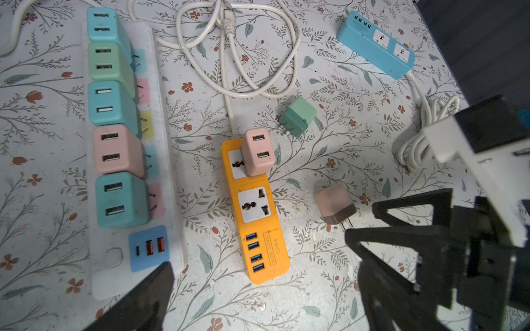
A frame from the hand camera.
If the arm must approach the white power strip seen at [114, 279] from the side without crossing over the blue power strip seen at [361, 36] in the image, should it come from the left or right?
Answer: left
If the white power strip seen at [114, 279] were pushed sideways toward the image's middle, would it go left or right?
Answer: right
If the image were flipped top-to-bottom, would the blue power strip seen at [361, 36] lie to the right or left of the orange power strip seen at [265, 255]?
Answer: right
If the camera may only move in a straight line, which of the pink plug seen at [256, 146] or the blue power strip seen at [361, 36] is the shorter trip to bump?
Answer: the pink plug
